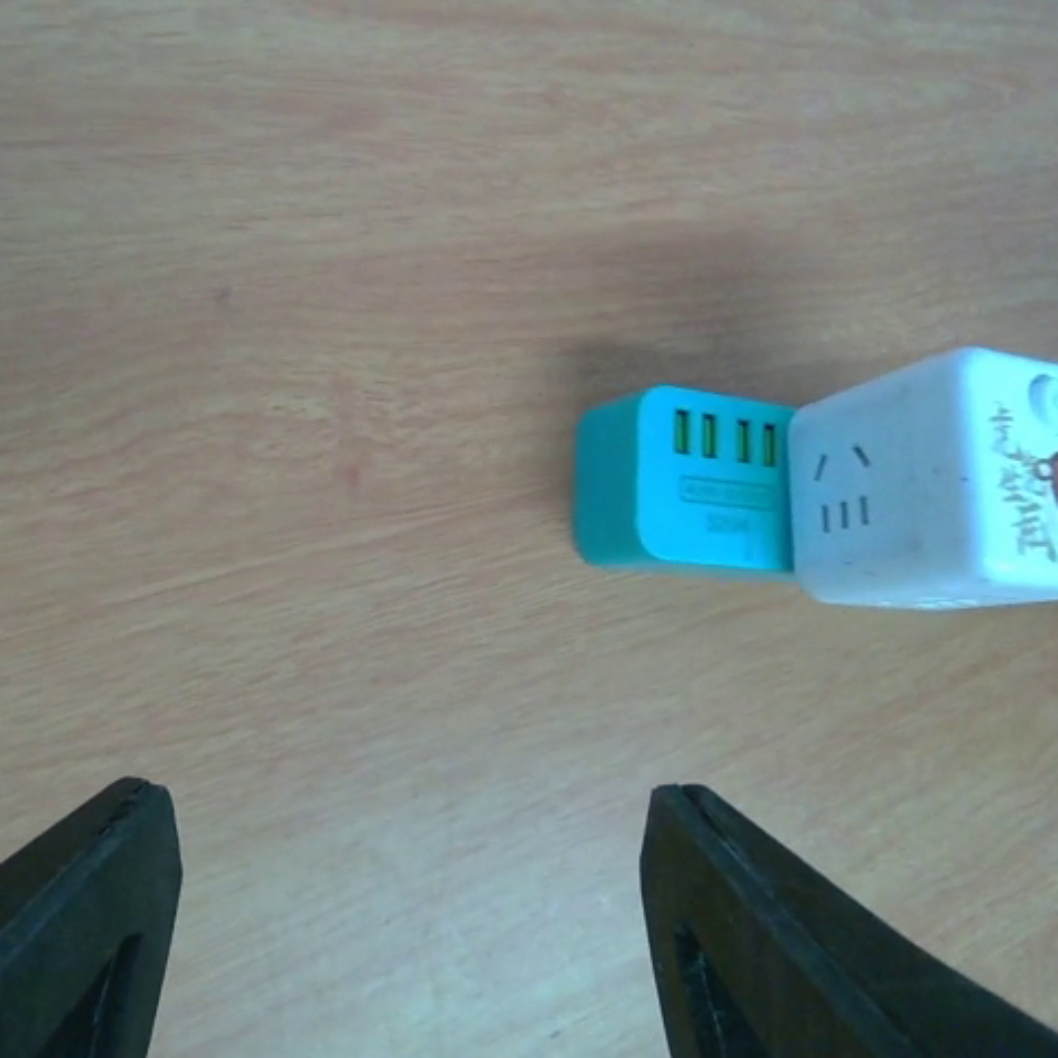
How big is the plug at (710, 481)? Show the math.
Physical span ≈ 5.9 cm
Edge pixels: (576, 473), (787, 486)
Span in the image = √((787 − 576)² + (486 − 473)²) = 211 px
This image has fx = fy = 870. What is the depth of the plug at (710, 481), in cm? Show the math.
Depth = focal length × physical span / span in the image = 870 × 5.9 / 211 = 24.3 cm
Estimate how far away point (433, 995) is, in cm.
22.7
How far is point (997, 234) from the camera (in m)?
0.34
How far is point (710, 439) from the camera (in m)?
0.24
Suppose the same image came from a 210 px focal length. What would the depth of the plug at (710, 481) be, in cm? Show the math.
Depth = focal length × physical span / span in the image = 210 × 5.9 / 211 = 5.9 cm
